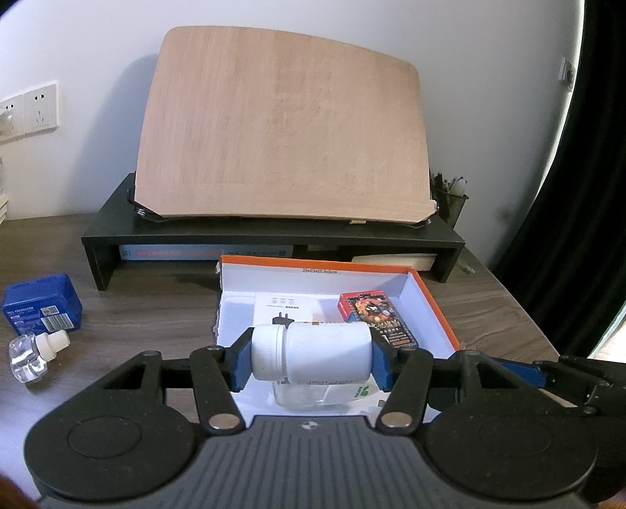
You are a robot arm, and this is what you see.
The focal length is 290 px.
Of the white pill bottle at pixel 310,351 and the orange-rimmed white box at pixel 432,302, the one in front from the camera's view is the white pill bottle.
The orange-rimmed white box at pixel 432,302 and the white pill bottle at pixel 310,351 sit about 0.22 m from each other.
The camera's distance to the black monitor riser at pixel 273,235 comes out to 0.30 m.
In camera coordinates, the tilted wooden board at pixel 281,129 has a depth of 0.32 m.
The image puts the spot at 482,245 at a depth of 0.74 m.
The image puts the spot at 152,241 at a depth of 0.27 m.
